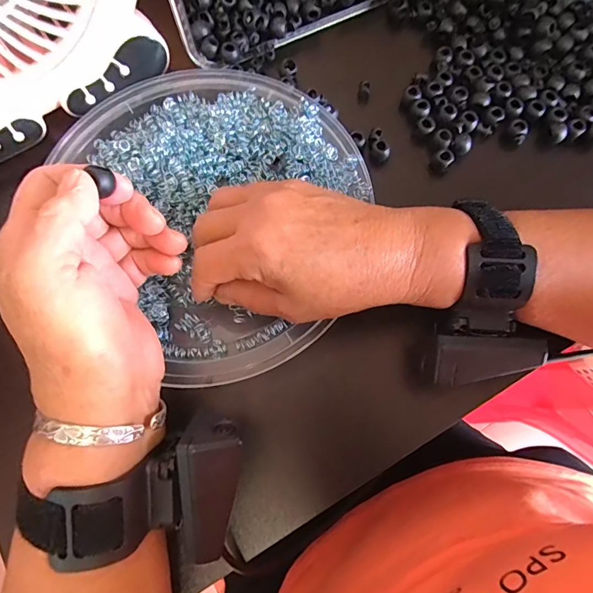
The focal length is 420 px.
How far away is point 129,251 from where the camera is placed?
0.241 meters

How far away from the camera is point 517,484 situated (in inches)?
12.10

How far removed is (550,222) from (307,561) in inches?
11.84

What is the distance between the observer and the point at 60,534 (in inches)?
6.78

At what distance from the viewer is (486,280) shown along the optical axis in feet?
0.728

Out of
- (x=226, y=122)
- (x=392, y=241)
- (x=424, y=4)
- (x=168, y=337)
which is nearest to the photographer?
(x=392, y=241)

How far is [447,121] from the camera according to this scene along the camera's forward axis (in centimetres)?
32.3

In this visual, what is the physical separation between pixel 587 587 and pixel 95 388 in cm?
21.7

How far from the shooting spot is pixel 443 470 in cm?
35.1

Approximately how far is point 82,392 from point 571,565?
0.220 meters

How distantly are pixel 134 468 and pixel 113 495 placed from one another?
0.015m

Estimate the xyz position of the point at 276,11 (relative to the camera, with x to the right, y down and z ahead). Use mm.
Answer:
(-16, -230, 342)

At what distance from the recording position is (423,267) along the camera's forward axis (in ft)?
0.734

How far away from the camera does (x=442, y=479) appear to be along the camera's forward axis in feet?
1.102

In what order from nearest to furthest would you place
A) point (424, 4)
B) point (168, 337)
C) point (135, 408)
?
1. point (135, 408)
2. point (168, 337)
3. point (424, 4)

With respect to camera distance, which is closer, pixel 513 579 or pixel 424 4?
pixel 513 579

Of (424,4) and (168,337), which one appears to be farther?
(424,4)

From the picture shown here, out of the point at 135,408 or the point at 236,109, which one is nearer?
the point at 135,408

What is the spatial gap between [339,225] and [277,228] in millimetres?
34

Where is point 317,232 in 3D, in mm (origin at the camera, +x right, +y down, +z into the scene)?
(11, -33, 221)

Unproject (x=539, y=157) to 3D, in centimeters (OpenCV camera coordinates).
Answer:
(19.3, -11.0, 33.6)

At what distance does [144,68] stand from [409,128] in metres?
0.212

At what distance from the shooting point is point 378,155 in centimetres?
31.8
